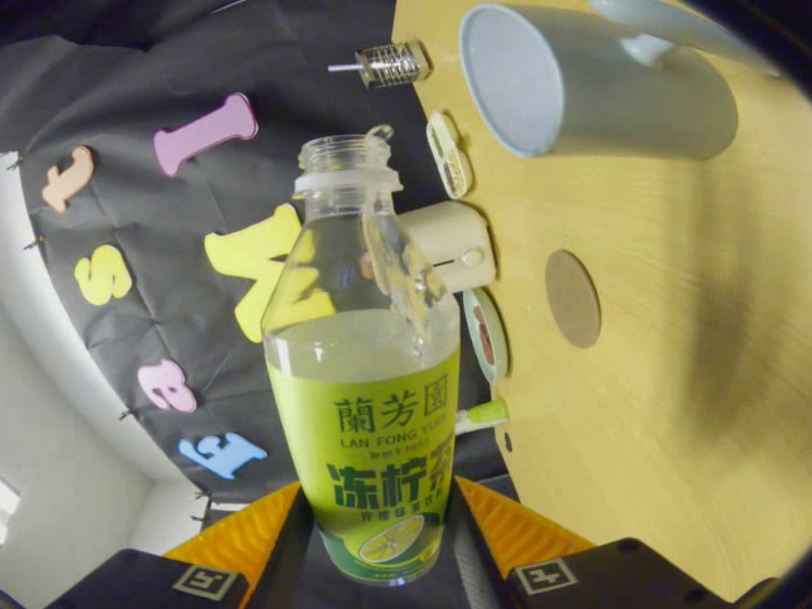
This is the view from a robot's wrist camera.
Please work out how wide the bottle at x=363, y=306 is.
About 2 in
Give me the depth of the bottle at x=363, y=306.
About 3 in
